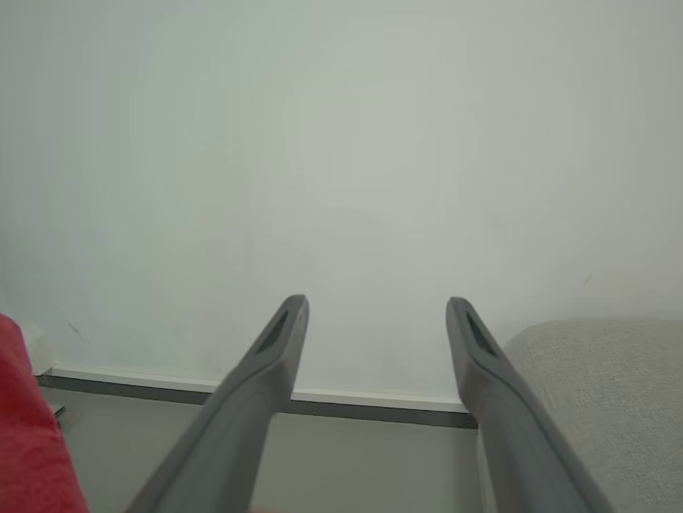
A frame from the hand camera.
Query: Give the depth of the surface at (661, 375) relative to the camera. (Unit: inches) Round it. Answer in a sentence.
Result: In this image, the depth of the surface at (661, 375) is roughly 11 inches.
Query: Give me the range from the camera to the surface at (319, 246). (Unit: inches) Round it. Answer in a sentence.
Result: Measured from the camera, the surface at (319, 246) is 25 inches away.
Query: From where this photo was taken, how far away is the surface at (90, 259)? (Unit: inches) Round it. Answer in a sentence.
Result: The surface at (90, 259) is at a depth of 30 inches.
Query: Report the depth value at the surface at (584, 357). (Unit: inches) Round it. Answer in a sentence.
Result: The estimated depth of the surface at (584, 357) from the camera is 14 inches.
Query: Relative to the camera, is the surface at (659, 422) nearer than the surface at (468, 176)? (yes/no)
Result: Yes
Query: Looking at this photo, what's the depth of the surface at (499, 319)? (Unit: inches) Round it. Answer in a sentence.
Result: The surface at (499, 319) appears at a camera distance of 23 inches.
